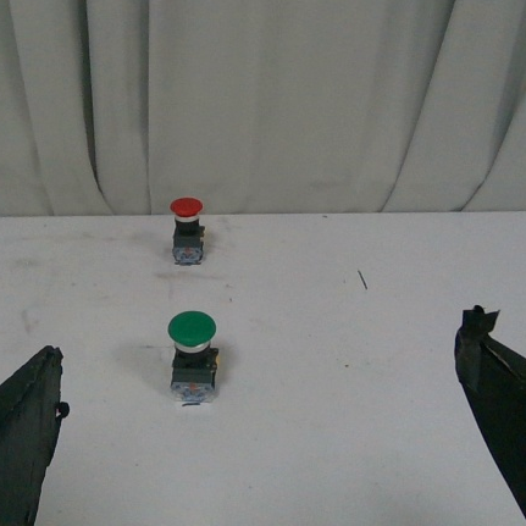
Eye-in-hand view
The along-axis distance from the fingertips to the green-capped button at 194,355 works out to 213 mm.
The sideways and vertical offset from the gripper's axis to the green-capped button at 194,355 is 14 mm to the left and 204 mm down.
